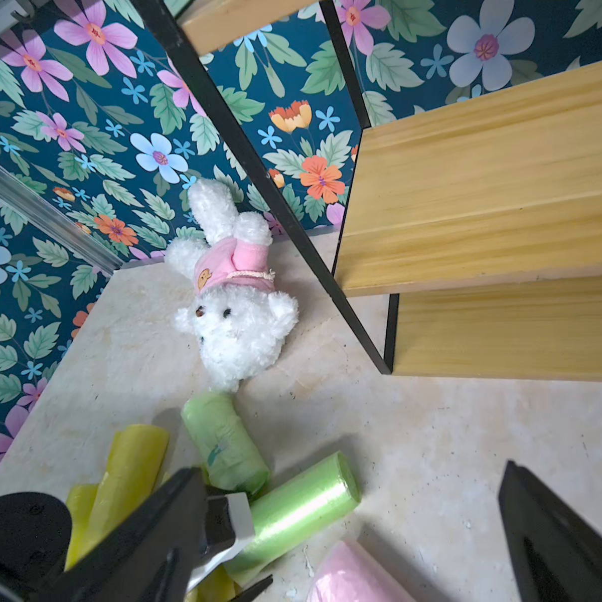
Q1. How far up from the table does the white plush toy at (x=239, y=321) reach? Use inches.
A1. 5.0

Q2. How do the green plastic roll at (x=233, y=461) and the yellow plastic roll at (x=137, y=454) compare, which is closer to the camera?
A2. green plastic roll

